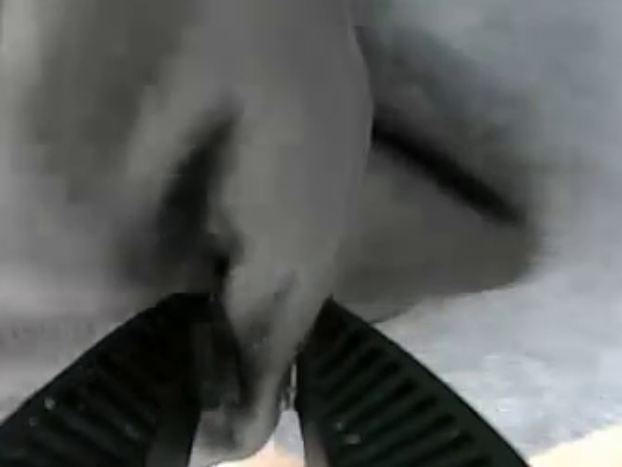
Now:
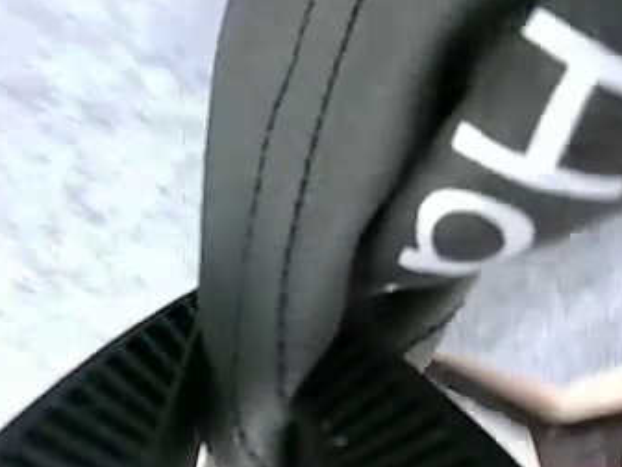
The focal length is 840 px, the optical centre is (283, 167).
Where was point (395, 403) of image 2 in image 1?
on the gripper
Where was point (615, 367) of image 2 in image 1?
out of view
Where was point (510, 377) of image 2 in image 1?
out of view
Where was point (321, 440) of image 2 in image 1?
on the gripper
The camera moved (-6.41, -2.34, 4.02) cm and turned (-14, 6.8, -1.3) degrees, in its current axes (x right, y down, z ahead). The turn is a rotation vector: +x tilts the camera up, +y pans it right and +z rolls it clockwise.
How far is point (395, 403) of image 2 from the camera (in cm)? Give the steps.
Same point in image 1: it moves with the camera, so can't triangulate
Estimated depth ≈ 10.3 cm
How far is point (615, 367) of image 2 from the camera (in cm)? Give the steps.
Same point in image 1: out of view, so can't triangulate
Estimated depth ≈ 24.8 cm
